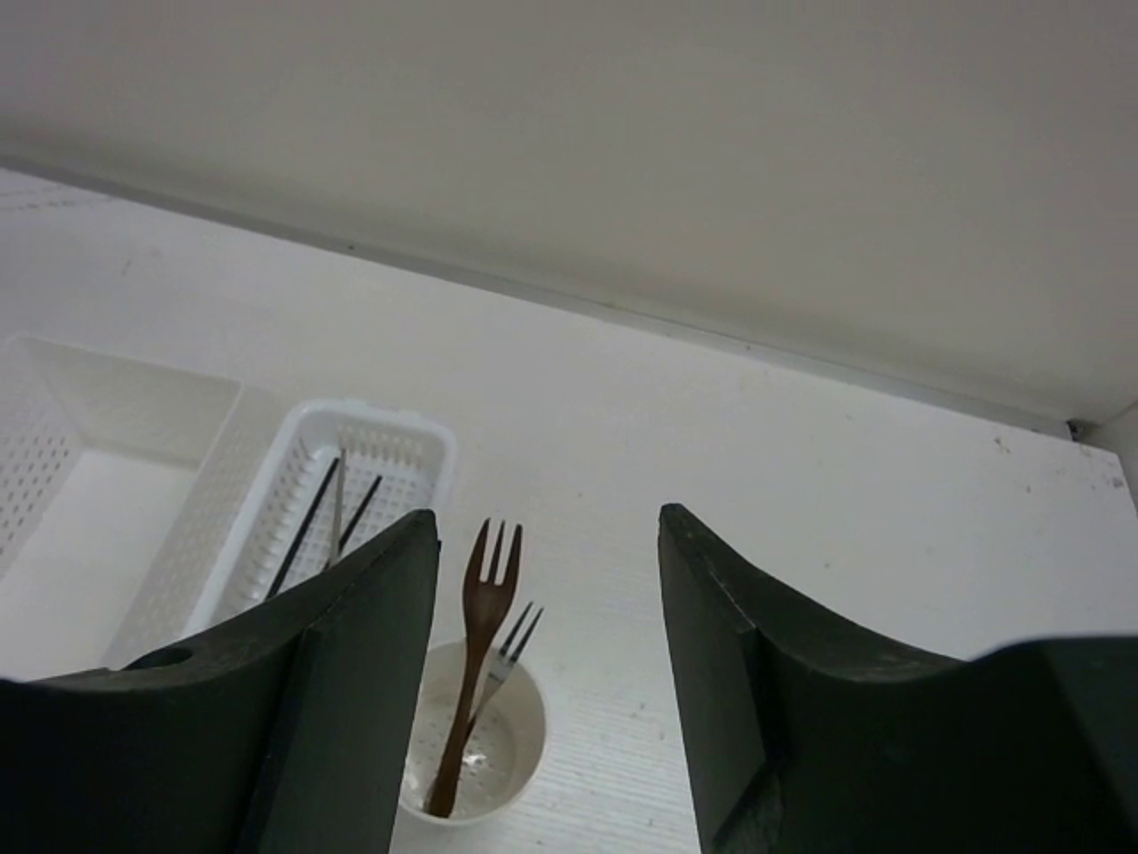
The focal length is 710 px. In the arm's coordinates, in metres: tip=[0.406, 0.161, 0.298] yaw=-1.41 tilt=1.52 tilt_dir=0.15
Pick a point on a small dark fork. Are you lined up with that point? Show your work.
Small dark fork: pixel (488, 600)
Going straight down, the gripper lands at: (477, 782)
Gap right in the image ≈ -0.004 m
Gap up in the image ≈ 0.056 m
Image right, in the arm's axes = (cos(yaw), sin(yaw)) = (cos(-1.41), sin(-1.41)) = (0.160, -0.987)
Image up, in the arm's axes = (-sin(yaw), cos(yaw)) = (0.987, 0.160)
Move = gap right * image right + gap up * image up = -0.004 * (0.160, -0.987) + 0.056 * (0.987, 0.160) = (0.055, 0.013) m
Goal = tip + move = (0.406, 0.161) + (0.055, 0.013) = (0.461, 0.174) m
Distance to move = sqrt(0.055^2 + 0.013^2) = 0.057 m
Lined up (within 0.02 m)? 0.057 >= 0.02, so no
